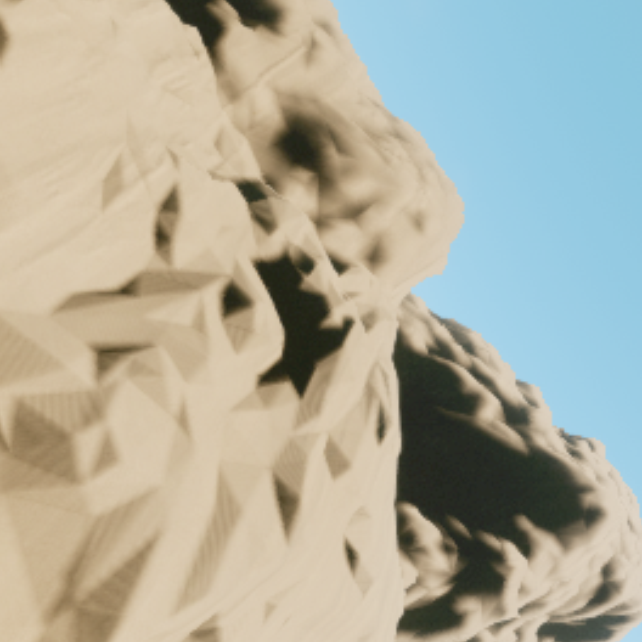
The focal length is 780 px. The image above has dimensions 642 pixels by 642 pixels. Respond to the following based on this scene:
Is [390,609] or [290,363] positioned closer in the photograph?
[290,363]

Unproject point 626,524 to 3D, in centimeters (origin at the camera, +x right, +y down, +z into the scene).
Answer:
(1646, 1102, 4006)

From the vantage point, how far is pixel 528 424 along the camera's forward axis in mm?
36402

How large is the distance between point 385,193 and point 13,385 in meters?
15.8

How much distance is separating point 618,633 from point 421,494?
836 inches

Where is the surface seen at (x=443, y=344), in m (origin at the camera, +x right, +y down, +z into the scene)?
(5.95, 1.31, 37.17)

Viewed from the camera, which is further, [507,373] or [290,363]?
[507,373]

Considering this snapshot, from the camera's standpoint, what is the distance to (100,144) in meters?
14.1

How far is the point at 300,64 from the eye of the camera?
25076 millimetres

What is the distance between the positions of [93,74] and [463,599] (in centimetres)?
2600

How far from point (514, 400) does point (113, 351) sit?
27520 mm

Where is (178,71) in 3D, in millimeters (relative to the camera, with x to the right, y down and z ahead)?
(-3337, -5770, 19794)

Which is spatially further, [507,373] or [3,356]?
[507,373]

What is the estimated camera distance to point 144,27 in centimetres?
1855

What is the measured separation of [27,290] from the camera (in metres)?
12.0

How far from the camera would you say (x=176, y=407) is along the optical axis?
12560 millimetres

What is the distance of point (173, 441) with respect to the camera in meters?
12.2

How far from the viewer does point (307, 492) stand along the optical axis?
13.9 m

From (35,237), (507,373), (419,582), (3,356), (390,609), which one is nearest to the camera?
(3,356)

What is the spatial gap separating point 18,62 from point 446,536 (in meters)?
24.9

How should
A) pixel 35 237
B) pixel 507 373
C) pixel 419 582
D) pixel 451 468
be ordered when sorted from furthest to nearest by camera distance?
pixel 507 373 > pixel 451 468 > pixel 419 582 > pixel 35 237

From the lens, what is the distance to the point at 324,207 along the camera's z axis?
22.9 meters

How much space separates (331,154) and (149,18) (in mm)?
6817
